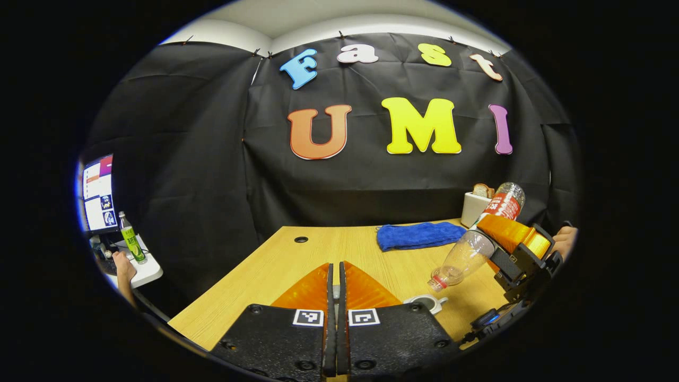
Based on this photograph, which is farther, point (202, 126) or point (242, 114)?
point (242, 114)

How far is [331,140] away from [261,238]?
2.204 feet

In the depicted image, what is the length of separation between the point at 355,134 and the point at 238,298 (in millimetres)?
742

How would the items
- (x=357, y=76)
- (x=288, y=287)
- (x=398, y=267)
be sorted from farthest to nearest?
(x=357, y=76), (x=398, y=267), (x=288, y=287)

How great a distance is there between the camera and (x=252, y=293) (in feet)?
0.897

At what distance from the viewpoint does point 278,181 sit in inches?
29.81

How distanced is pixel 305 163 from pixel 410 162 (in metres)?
0.446

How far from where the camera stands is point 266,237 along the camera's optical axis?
82.7 cm

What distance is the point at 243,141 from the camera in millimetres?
745

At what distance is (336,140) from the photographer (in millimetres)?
695

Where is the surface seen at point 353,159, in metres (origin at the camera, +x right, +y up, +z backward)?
(0.059, 0.162, -0.684)

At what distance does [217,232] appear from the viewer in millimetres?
613

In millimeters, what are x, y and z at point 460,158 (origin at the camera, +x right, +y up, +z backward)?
(519, 175, -571)

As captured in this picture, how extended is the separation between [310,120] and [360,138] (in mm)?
262

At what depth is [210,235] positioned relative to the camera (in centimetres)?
57.8

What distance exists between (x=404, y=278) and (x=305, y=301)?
34.7cm

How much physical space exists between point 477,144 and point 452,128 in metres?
0.149

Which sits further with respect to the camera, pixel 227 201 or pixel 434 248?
pixel 227 201

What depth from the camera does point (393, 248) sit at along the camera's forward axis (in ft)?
1.632

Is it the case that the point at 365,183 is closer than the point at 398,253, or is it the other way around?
the point at 398,253

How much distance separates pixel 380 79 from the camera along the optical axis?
605 millimetres

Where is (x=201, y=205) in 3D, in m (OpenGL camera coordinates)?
(-0.586, -0.051, -0.548)

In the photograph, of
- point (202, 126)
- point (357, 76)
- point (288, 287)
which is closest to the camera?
point (288, 287)
